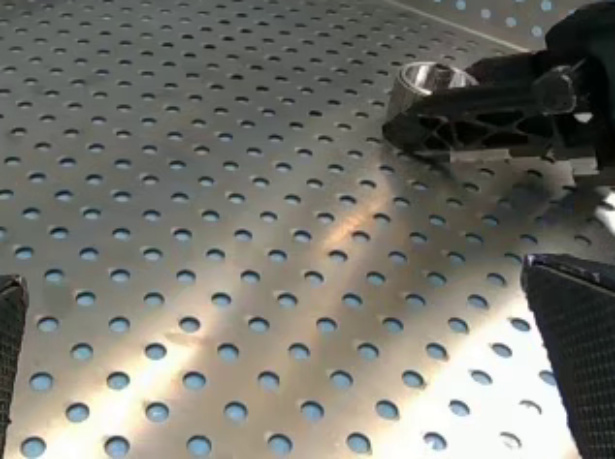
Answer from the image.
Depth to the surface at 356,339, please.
Maybe 23.2cm.
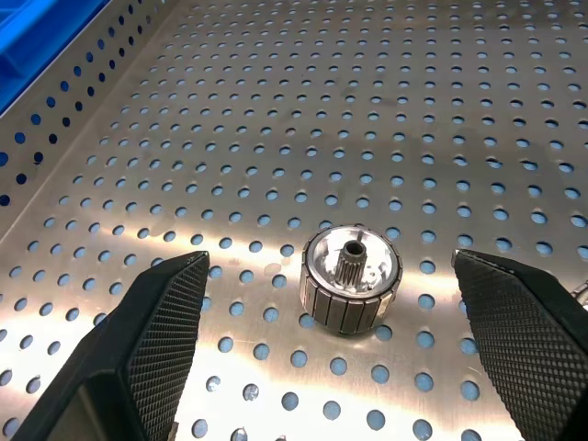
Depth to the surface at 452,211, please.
Maybe 18.4cm.
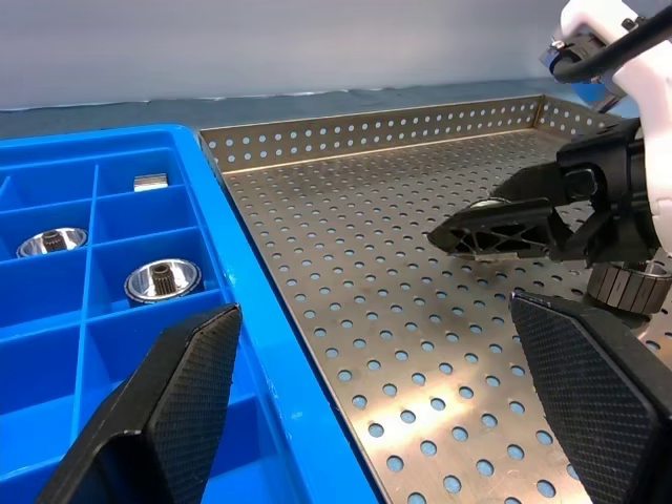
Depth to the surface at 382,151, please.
Maybe 43.5cm.
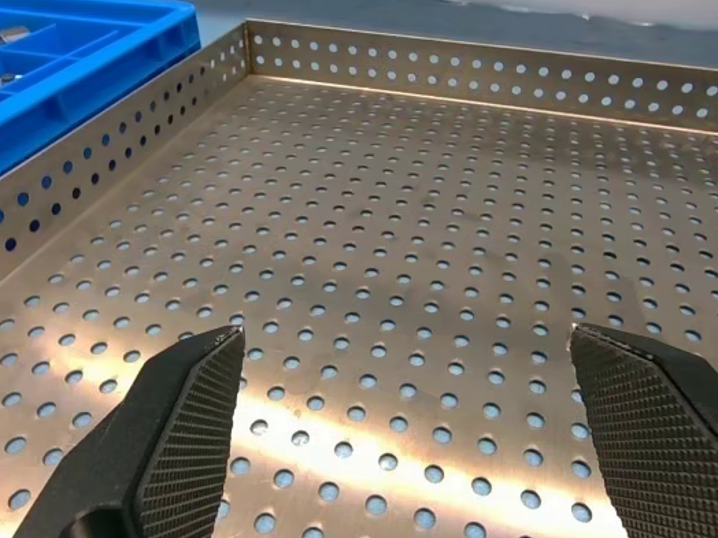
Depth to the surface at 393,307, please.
Maybe 25.2cm.
